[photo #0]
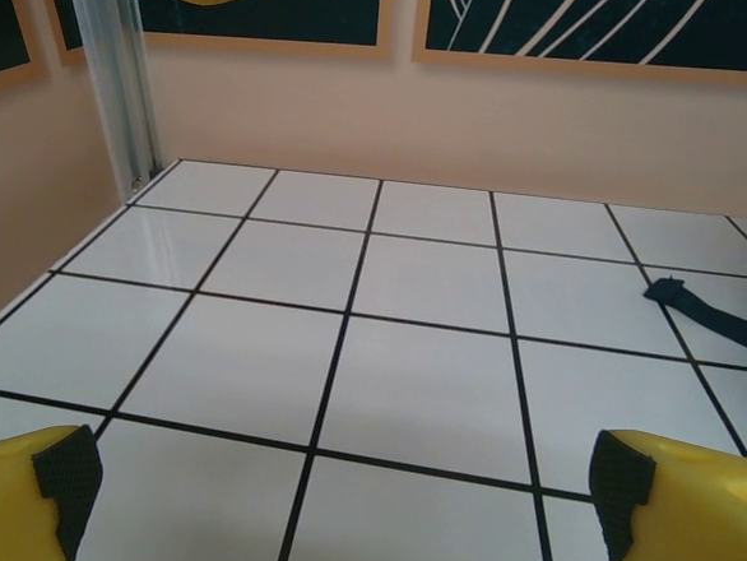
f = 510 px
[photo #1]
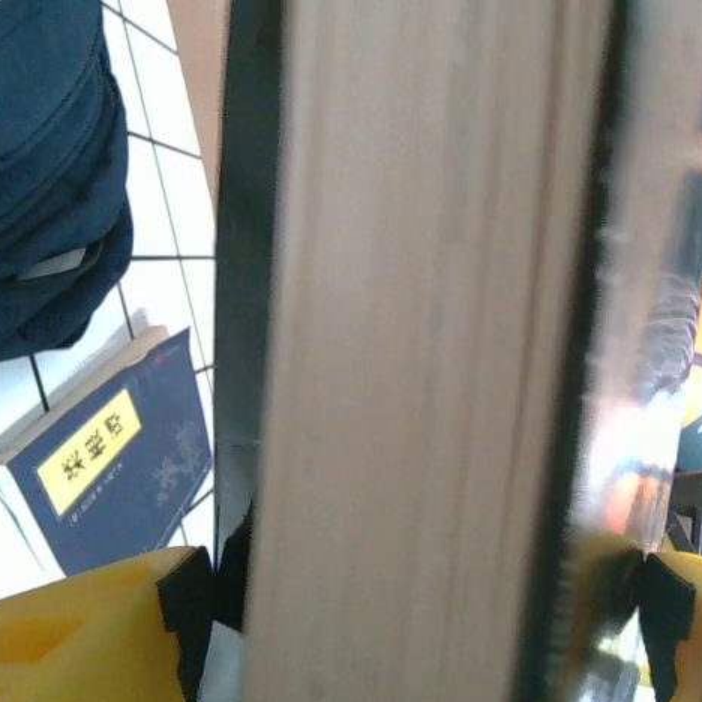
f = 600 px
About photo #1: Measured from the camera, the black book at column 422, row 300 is 6 centimetres away.
